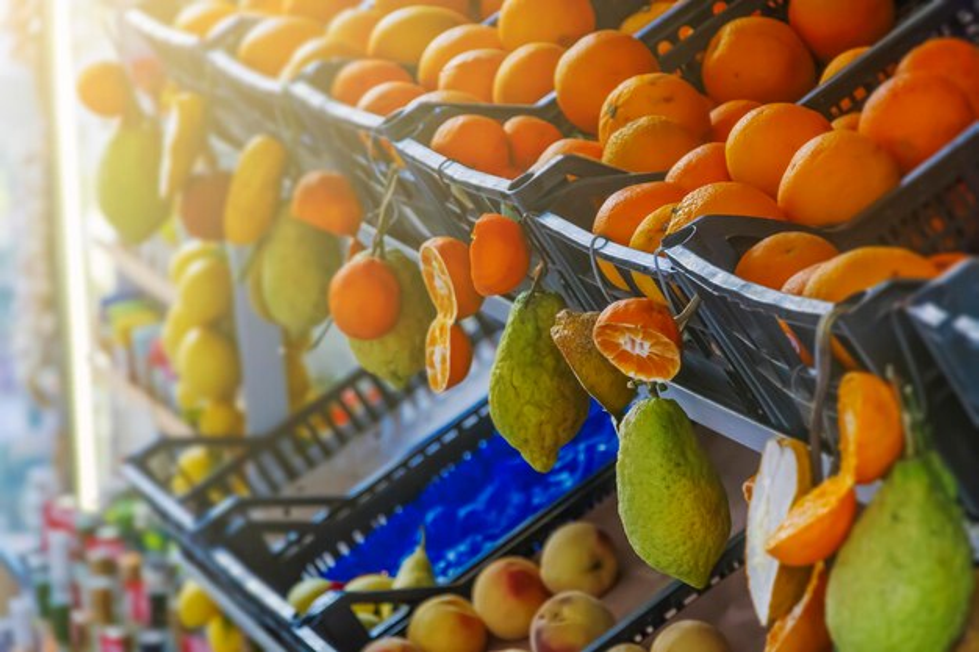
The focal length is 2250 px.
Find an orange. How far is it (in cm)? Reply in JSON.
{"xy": [865, 272], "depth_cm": 140.5}
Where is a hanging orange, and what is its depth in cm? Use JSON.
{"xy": [640, 340], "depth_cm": 155.7}
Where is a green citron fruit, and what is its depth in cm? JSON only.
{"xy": [670, 493], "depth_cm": 159.5}
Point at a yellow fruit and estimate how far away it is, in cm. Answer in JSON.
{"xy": [254, 191], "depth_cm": 254.8}
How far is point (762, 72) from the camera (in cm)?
187.8
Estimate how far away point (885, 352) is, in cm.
135.6
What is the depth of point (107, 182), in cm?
303.4
